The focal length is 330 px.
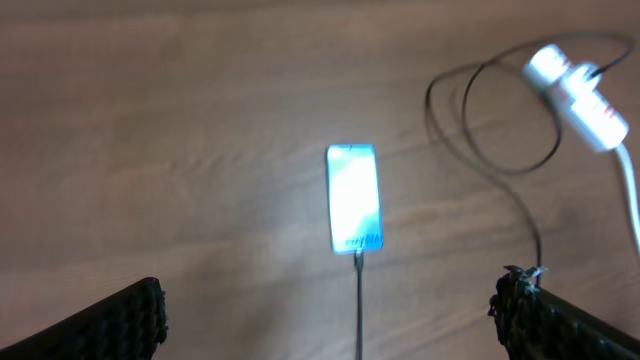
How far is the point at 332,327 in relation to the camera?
1.476 ft

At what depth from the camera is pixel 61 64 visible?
47.8cm

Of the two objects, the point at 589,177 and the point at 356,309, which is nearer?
the point at 356,309

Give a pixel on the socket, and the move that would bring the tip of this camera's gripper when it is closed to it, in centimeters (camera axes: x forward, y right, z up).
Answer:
(585, 95), offset (46.2, 45.9, 18.1)

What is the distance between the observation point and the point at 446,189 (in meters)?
0.517

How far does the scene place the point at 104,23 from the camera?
0.500 meters

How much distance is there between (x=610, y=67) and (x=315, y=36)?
0.562 meters

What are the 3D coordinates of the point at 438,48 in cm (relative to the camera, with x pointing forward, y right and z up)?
(57.2, 20.7, 23.4)

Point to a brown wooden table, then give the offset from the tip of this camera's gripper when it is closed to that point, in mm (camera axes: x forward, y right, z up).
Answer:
[181, 120], offset (389, -208, 124)

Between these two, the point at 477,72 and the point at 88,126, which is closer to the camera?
the point at 88,126

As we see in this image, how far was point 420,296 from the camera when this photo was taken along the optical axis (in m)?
0.475

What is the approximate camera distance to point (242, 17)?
534mm

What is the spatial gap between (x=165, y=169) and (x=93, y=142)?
109mm

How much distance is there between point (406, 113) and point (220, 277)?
38.1 cm

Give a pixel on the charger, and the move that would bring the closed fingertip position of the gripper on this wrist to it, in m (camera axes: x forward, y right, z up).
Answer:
[359, 301], offset (0.365, 0.055, -0.138)

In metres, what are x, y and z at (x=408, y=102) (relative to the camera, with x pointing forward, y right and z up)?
(0.541, 0.145, 0.130)

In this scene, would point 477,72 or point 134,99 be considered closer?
point 134,99

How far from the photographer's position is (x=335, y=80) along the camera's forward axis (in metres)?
0.533

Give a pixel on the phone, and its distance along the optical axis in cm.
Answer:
(355, 198), 48.6 cm

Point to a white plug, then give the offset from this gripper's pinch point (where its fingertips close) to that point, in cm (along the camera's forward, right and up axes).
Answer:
[549,62], offset (46.6, 39.9, 24.0)

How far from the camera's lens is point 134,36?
503 mm

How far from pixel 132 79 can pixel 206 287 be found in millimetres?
328
